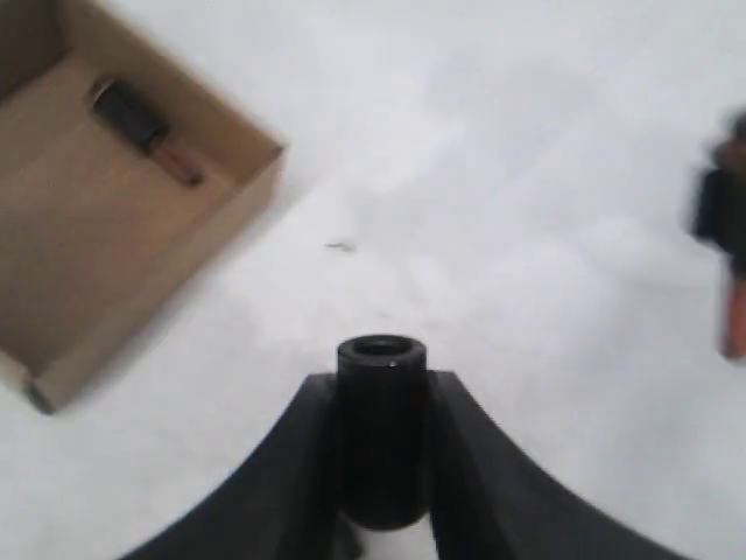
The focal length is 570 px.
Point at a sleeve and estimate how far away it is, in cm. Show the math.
Location: (381, 449)
Opposite edges: (382, 335), (382, 530)
Size in pixels = 530 − 335 = 195 px
True size ≈ 3.6 cm
Depth = focal length × true size / size in pixels = 570 × 3.6 / 195 = 10.5 cm
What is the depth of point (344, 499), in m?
0.11
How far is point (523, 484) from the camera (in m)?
0.08
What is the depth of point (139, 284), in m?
0.30
